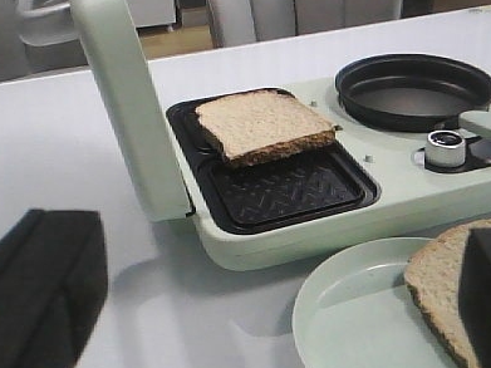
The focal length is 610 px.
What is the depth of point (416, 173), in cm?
51.5
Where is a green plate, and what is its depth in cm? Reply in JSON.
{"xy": [367, 348], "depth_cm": 42.0}
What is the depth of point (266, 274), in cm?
49.4
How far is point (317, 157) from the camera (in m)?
0.548
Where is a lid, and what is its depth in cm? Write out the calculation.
Position in the image: (99, 9)
Endpoints: (99, 88), (148, 71)
Span in pixels = sqrt((148 - 99)**2 + (88 - 71)**2) = 52 px
Actual span ~ 3.0 cm
Depth = focal length * actual span / span in pixels = 610 * 3.0 / 52 = 35.2 cm
